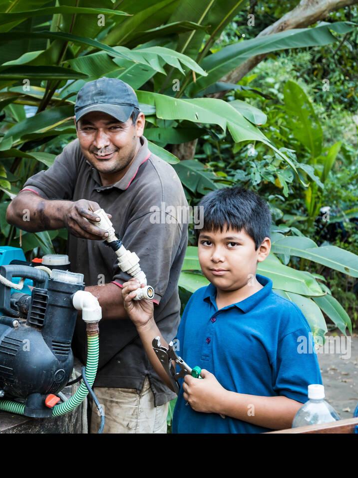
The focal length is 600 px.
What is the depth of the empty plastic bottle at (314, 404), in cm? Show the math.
Edges: (293, 418), (340, 418)
Physical size ≈ 10.6 cm
Size in the image = 340 − 293 = 47 px
Depth = focal length × physical size / size in the image = 600 × 10.6 / 47 = 135.3 cm
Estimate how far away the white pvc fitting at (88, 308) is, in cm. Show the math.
Edges: (77, 291), (98, 321)
Physical size ≈ 11.4 cm
Size in the image = √((98 − 77)² + (321 − 291)²) = 37 px
Depth = focal length × physical size / size in the image = 600 × 11.4 / 37 = 184.9 cm
